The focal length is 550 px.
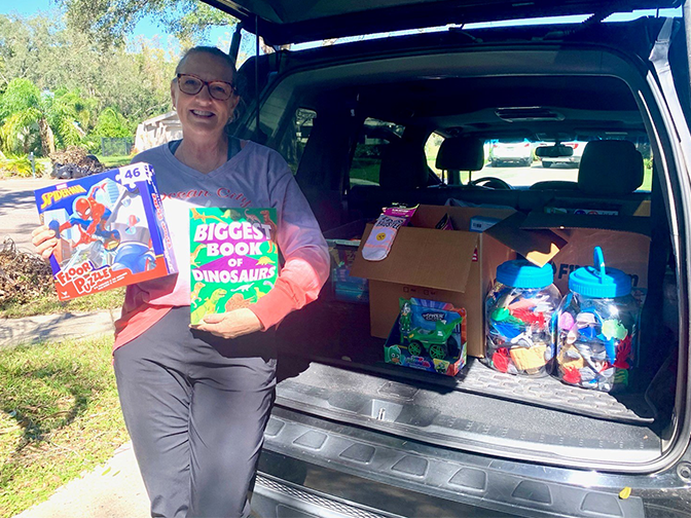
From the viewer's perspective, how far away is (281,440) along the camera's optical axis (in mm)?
1744

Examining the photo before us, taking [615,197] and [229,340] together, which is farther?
[615,197]

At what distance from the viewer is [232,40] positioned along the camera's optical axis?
224 centimetres

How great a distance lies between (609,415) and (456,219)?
1.19 meters

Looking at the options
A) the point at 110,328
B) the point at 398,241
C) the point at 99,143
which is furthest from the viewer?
the point at 99,143

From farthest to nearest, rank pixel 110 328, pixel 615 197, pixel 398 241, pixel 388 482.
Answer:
pixel 110 328
pixel 615 197
pixel 398 241
pixel 388 482

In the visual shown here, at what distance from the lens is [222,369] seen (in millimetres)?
1727

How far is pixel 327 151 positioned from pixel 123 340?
1.75 m

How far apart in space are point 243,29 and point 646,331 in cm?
206

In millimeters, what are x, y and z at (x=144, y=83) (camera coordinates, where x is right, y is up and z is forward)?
(-18431, 16070, 49979)

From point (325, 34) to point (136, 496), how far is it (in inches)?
83.7

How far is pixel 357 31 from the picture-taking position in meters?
2.22

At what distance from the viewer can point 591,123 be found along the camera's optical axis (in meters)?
3.70

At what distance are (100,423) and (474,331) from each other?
196cm

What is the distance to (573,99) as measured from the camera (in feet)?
10.6

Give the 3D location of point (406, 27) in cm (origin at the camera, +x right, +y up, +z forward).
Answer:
(24, 91, 214)

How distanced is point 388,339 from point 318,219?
104 cm

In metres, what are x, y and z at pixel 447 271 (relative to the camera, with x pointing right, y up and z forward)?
(0.41, -0.05, 2.20)

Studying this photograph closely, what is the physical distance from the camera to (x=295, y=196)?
1864mm

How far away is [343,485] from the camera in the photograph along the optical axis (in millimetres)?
1558

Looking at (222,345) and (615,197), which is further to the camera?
(615,197)

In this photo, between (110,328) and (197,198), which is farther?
(110,328)

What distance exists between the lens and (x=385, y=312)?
249 cm
